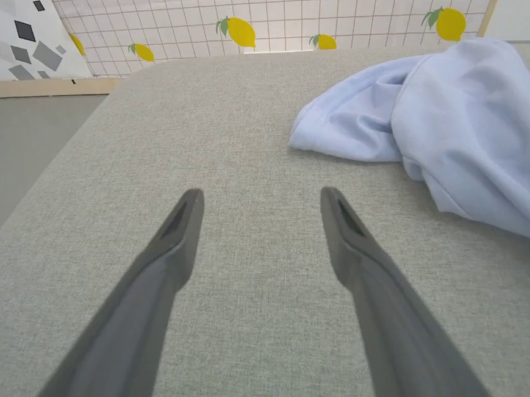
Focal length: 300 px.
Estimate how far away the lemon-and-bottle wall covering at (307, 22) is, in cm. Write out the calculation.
Actual span ≈ 124.1 cm
Endpoints: (63, 22), (482, 22)
Span in the image = 482 − 63 = 419 px
Depth = focal length × actual span ÷ span in the image = 300 × 124.1 ÷ 419 = 88.9 cm
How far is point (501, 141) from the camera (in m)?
0.185
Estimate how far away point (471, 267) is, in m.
0.182
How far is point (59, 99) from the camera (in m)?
1.167
